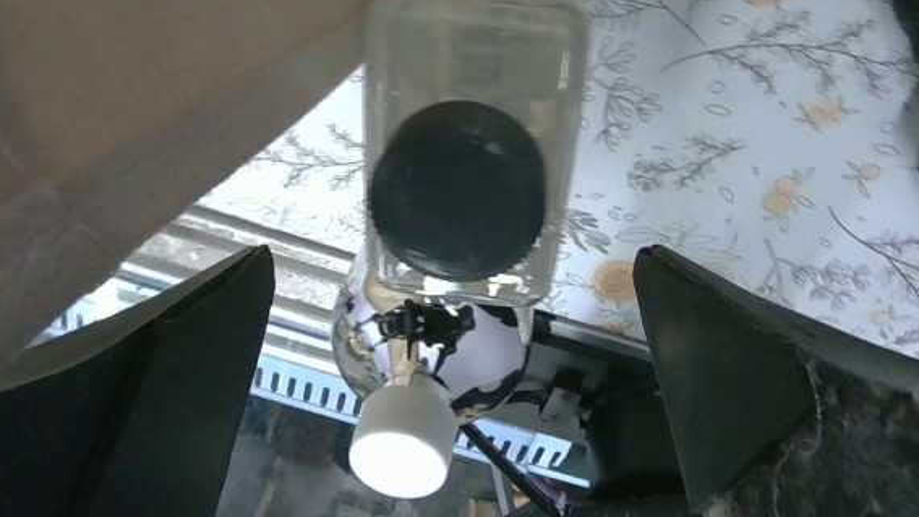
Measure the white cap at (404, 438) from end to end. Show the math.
True size ≈ 3.5 cm
Opposite edges: (389, 494), (422, 375)
Size in the image = √((422 − 389)² + (494 − 375)²) = 123 px
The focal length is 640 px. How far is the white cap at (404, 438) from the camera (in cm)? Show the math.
Distance = focal length × true size / size in the image = 640 × 3.5 / 123 = 18.2 cm
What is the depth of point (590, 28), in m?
0.281
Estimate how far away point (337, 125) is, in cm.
31.9
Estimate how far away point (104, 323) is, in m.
0.098
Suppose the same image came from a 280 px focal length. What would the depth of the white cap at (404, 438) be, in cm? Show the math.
Distance = focal length × true size / size in the image = 280 × 3.5 / 123 = 8.0 cm
